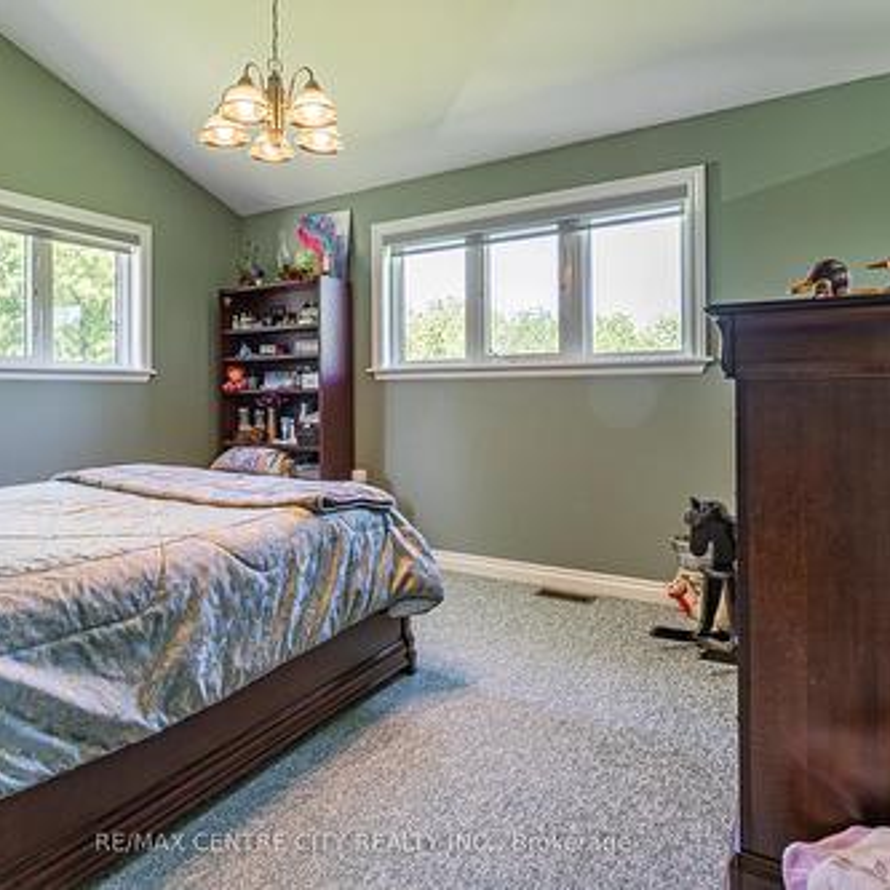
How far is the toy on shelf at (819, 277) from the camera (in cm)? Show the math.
Endpoints: (791, 287), (849, 287)
Physical size ~ 12.0 cm
Size in pixels = 849 - 791 = 58 px
Focal length ~ 680 px
Depth = focal length * physical size / size in pixels = 680 * 12.0 / 58 = 140.7 cm
